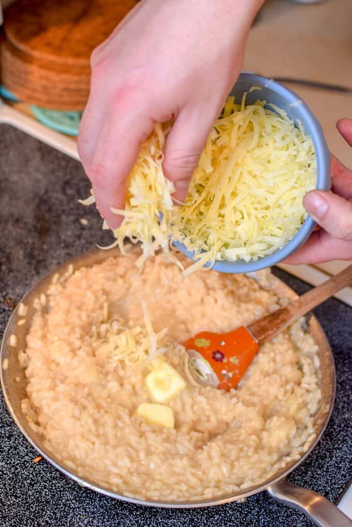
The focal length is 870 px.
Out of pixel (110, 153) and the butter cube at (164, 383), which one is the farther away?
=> The butter cube at (164, 383).
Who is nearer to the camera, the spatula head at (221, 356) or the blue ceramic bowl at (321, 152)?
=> The blue ceramic bowl.
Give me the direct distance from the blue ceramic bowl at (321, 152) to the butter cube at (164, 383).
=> Approx. 21.3 centimetres.
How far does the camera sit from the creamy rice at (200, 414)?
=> Approx. 65.3 centimetres.
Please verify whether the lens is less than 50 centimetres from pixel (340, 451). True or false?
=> False.
